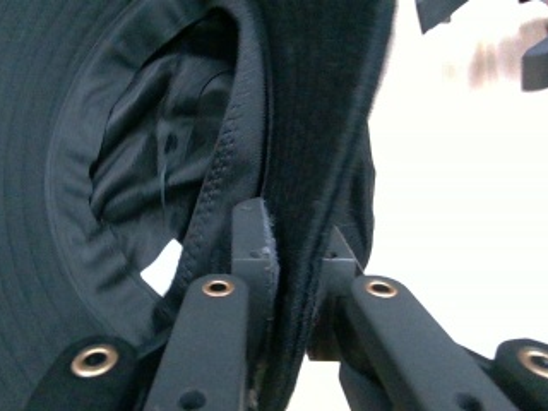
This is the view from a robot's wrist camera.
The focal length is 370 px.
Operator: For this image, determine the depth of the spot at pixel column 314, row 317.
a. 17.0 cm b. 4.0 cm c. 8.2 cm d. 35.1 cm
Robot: c
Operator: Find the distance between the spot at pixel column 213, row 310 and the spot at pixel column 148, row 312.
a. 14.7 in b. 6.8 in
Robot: b
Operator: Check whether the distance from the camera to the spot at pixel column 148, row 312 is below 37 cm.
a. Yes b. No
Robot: a
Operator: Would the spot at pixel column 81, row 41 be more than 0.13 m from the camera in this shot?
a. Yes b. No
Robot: a
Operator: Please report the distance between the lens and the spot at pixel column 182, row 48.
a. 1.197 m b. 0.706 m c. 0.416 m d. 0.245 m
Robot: d
